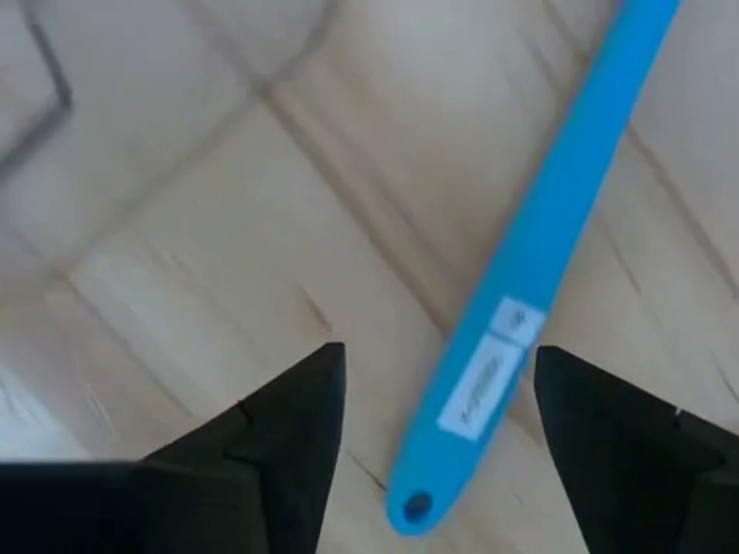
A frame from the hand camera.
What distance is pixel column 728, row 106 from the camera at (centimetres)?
Approx. 12.5 centimetres.
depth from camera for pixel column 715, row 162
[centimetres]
Approx. 12.8 centimetres.
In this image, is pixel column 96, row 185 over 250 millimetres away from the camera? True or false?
False.
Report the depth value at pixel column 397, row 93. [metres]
Approx. 0.132 metres.
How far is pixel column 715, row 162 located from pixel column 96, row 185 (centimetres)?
Approx. 16.9 centimetres.
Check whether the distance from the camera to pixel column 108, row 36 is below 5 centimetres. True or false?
False.
